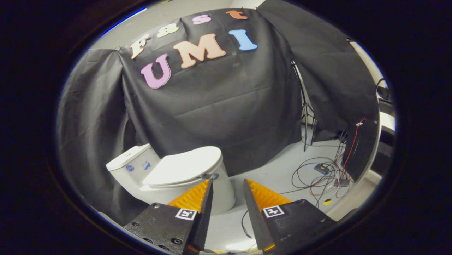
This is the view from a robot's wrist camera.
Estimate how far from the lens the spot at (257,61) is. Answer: approx. 0.661 m
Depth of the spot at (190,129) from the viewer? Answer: approx. 0.748 m
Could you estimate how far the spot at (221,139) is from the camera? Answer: approx. 0.780 m
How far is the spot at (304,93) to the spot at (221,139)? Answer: approx. 0.831 m
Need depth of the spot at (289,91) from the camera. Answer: approx. 0.799 m
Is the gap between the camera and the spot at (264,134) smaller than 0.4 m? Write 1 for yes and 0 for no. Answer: 0
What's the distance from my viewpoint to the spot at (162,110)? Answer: approx. 0.705 m
